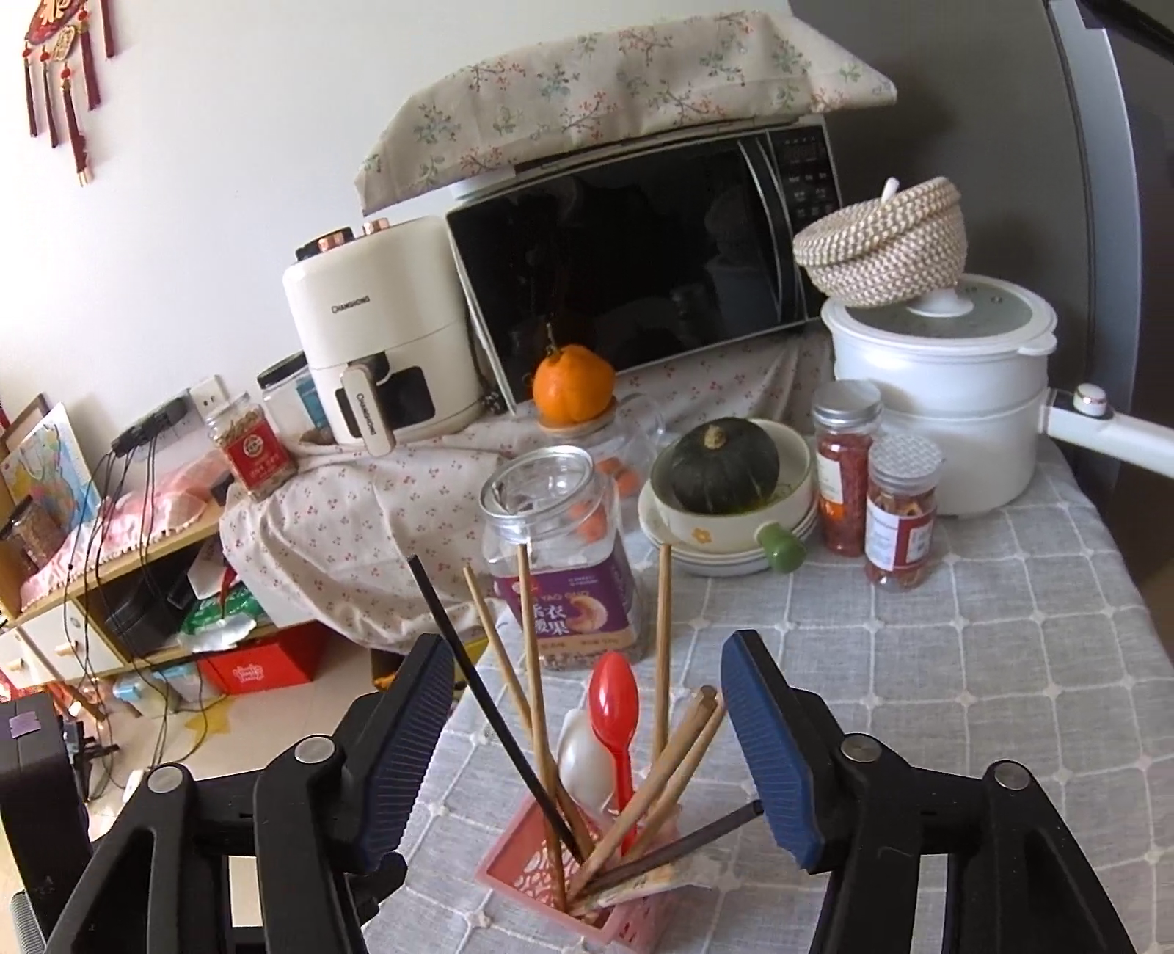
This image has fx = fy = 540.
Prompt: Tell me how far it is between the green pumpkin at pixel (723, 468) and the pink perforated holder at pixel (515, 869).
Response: Close to 34.7 cm.

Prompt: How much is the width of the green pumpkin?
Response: It measures about 9.9 cm.

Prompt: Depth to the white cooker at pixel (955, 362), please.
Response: Its depth is about 34.7 cm.

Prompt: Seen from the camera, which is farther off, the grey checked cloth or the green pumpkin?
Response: The farther one is the green pumpkin.

